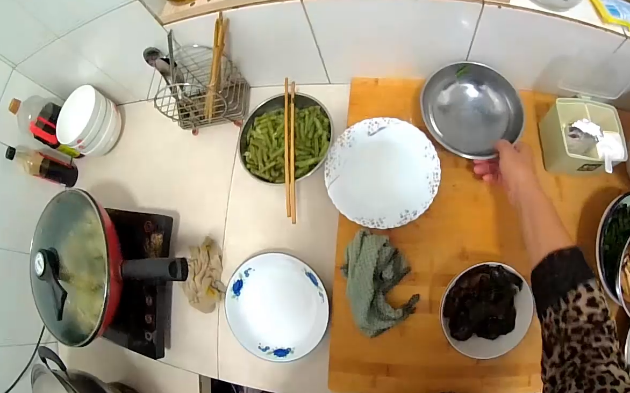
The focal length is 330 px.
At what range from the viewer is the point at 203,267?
0.586 metres

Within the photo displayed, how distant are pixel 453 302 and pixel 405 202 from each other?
0.571ft

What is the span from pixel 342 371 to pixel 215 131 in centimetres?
52.4

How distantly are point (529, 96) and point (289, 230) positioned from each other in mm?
507

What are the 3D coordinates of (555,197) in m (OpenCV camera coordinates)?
(0.422, -0.001, 0.473)

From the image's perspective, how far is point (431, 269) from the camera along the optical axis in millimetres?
492

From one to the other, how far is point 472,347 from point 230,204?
493 mm

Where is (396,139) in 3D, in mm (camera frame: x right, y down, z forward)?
(134, -97, 536)

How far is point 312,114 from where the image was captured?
22.32 inches

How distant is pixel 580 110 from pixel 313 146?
0.472 metres

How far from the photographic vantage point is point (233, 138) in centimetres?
65.2

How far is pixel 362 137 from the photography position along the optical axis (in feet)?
1.818

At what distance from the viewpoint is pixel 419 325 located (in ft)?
1.563

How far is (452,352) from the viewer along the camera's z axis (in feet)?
1.475

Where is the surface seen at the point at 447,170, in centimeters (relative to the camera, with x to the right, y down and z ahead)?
(22.3, -4.6, 52.6)

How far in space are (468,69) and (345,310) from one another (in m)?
0.447

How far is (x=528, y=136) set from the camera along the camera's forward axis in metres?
0.498

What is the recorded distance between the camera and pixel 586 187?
458mm
